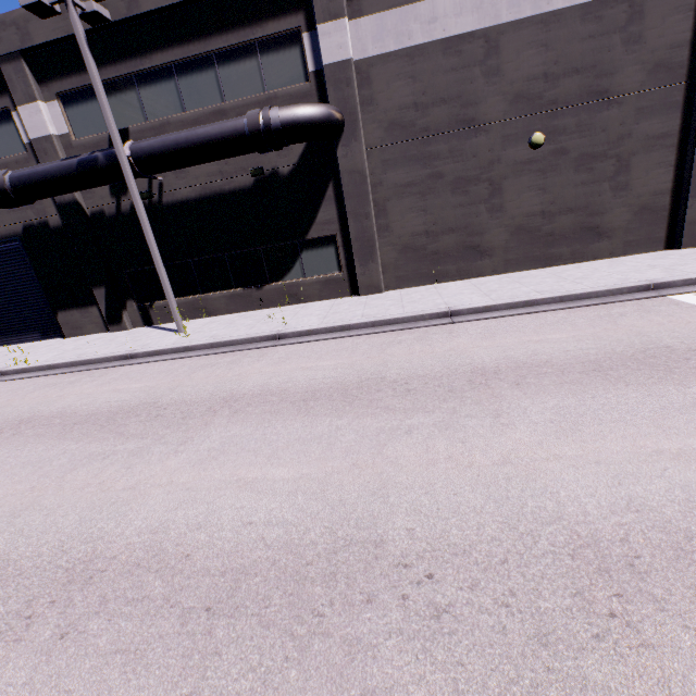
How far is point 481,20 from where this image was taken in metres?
10.4

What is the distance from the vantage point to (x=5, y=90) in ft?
40.8

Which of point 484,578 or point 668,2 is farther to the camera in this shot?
point 668,2

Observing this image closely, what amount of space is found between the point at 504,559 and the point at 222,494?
129 inches

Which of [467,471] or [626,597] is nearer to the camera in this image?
[626,597]

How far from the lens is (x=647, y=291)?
8.84m

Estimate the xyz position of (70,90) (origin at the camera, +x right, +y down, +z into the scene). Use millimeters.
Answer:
(-9793, -9065, 12266)

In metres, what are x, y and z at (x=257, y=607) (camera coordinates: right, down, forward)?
(-0.78, 2.24, 3.00)

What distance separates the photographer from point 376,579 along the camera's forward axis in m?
3.06

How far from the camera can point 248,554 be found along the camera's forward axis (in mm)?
3527

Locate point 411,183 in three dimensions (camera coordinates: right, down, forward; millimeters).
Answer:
(2217, -5740, 12125)

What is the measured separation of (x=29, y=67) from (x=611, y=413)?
1938 cm

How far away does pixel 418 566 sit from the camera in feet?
10.2

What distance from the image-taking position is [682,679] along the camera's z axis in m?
2.14

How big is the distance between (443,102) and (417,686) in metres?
13.8

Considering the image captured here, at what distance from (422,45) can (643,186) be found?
27.8ft

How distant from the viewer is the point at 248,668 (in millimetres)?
2582

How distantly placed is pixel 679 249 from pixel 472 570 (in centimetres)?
1445

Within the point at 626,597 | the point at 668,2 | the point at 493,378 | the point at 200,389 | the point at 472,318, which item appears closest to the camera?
the point at 626,597

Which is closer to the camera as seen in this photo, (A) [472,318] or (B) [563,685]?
(B) [563,685]

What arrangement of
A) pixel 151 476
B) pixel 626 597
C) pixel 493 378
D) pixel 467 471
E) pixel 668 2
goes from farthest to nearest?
1. pixel 668 2
2. pixel 493 378
3. pixel 151 476
4. pixel 467 471
5. pixel 626 597

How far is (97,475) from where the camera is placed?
17.5 feet

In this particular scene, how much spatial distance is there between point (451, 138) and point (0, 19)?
1534cm
